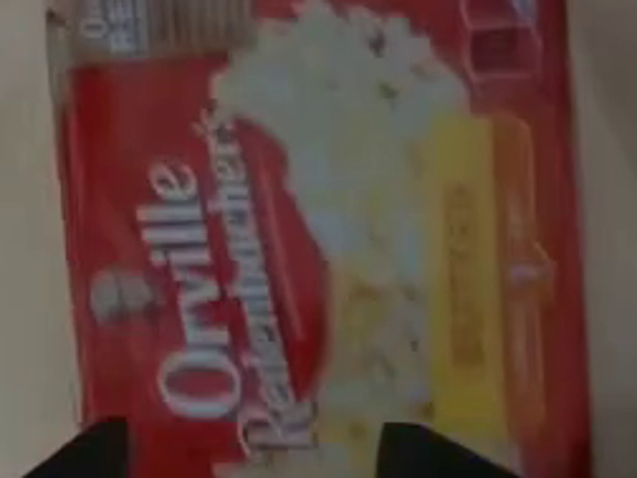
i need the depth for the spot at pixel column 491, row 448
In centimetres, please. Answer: I'd estimate 16.4 centimetres.
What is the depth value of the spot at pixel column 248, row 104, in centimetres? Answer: I'd estimate 17.2 centimetres.
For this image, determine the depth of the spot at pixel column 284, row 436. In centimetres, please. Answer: It's about 16.6 centimetres away.
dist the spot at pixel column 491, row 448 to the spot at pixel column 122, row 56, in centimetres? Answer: ~11.1 centimetres
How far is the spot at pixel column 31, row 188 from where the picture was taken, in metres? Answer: I'd say 0.240 metres.
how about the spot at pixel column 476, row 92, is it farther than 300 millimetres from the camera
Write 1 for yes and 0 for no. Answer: 0
